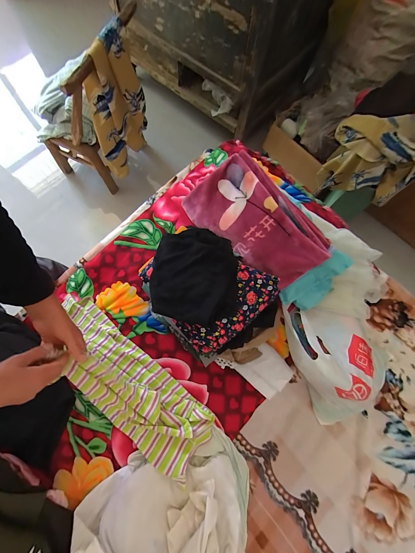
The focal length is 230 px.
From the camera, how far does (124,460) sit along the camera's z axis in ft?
1.800

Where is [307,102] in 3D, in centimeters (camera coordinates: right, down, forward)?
(46.1, -80.7, 110.1)

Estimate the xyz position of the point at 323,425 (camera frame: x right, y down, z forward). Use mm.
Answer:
(313, 406, 644)

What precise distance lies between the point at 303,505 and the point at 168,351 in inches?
20.54

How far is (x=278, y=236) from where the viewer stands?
52.5 cm

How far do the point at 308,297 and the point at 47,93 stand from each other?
1.316 metres

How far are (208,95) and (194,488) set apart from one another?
5.424 ft

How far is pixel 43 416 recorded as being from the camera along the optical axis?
588mm

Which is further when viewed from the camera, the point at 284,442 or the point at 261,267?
the point at 284,442

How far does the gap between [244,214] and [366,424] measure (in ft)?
2.124

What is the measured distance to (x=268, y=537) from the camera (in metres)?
0.576

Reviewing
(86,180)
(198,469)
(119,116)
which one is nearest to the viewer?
(198,469)

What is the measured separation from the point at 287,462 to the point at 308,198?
2.370ft

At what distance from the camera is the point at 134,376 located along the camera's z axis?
572 mm

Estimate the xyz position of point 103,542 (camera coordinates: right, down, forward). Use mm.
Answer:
(-209, 535, 450)

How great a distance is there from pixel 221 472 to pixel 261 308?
0.425 metres

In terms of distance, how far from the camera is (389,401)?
661 mm

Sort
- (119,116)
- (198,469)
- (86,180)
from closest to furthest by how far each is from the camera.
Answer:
1. (198,469)
2. (119,116)
3. (86,180)

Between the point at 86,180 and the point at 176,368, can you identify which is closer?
the point at 176,368

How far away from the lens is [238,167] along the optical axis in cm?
57.0

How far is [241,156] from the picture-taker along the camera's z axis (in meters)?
0.586

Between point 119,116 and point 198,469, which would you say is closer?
point 198,469

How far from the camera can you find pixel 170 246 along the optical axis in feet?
1.618
